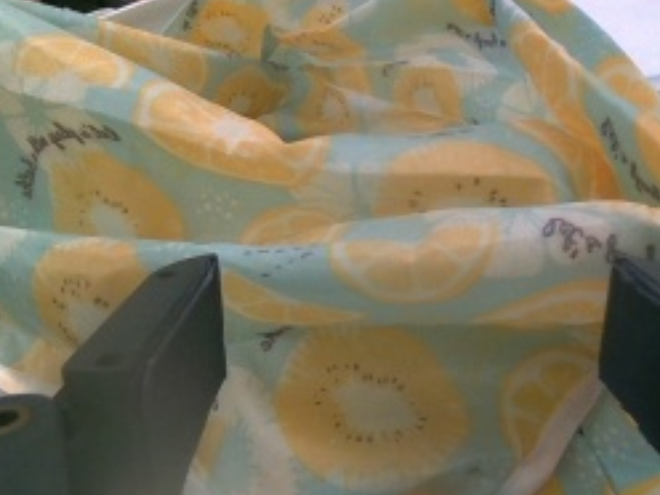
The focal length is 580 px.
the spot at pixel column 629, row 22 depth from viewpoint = 15.8 in
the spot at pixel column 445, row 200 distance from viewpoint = 5.5 in
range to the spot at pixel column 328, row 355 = 5.9 in
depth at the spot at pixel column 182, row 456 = 3.2 in
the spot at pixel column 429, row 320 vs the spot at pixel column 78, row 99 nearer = the spot at pixel column 429, row 320
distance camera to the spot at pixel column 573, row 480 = 5.7 in
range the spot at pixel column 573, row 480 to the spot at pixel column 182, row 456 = 4.3 in
